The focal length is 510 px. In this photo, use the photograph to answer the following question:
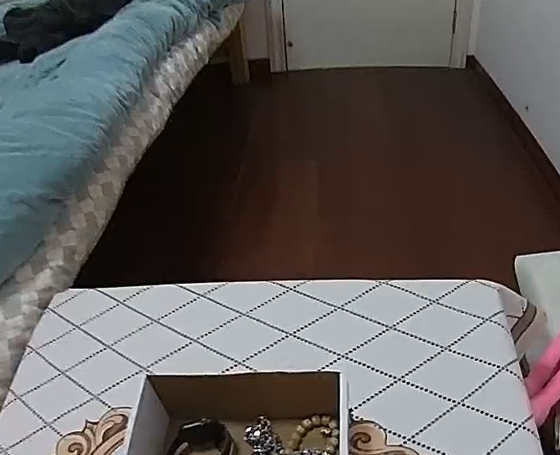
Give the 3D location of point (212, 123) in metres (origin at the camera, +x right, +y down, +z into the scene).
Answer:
(-0.274, -0.415, 1.980)

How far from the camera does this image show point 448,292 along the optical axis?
1.780 feet

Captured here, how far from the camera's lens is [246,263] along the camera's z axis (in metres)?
1.303

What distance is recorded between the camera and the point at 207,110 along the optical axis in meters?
2.093

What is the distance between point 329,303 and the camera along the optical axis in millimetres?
550

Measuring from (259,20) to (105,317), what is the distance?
193.0cm

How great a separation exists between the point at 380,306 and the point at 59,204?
0.501 metres

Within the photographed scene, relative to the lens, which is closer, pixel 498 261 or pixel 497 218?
pixel 498 261

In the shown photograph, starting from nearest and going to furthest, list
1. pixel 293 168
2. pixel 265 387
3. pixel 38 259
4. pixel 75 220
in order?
pixel 265 387 → pixel 38 259 → pixel 75 220 → pixel 293 168

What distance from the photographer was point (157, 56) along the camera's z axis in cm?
120.2

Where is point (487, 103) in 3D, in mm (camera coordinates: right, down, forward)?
(823, -537, 1924)

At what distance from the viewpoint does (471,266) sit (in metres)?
1.204

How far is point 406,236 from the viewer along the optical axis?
131.8 centimetres

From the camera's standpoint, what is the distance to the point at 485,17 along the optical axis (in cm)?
194.3

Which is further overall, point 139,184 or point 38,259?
point 139,184

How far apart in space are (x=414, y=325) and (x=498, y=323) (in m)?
0.092

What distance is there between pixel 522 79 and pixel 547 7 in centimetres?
33.0
